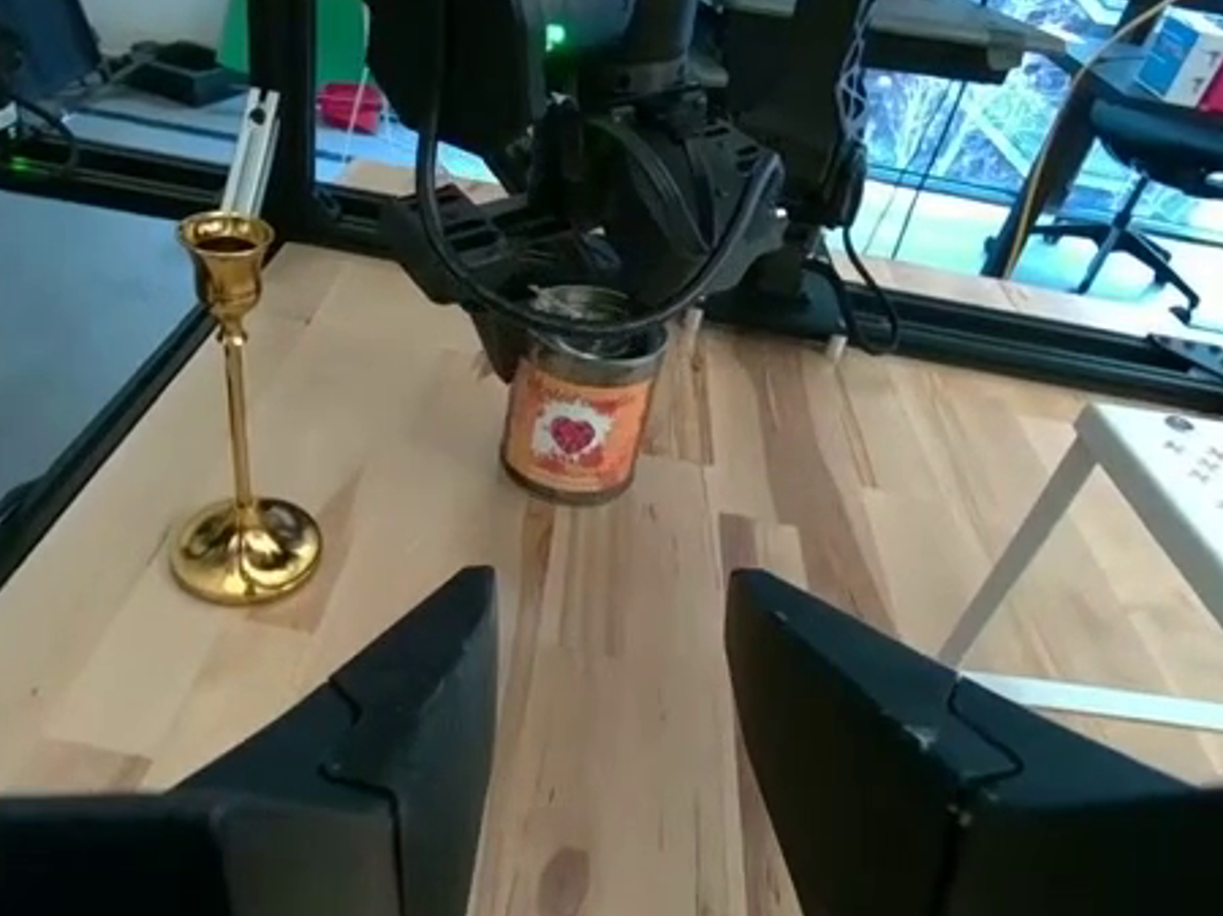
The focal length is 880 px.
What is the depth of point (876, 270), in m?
0.77
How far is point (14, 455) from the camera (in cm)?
162.5
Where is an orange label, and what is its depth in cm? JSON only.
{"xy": [577, 422], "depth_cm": 43.9}
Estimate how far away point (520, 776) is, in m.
0.34
